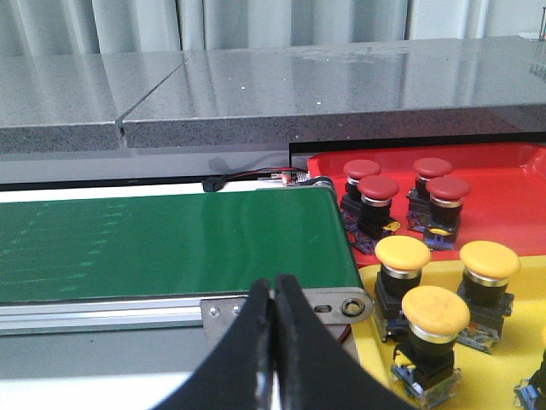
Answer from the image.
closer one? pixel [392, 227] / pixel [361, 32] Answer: Pixel [392, 227].
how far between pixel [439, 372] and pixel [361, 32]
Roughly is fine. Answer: About 109 cm.
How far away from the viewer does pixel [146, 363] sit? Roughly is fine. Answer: About 32 cm.
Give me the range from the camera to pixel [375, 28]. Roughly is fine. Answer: About 118 cm.
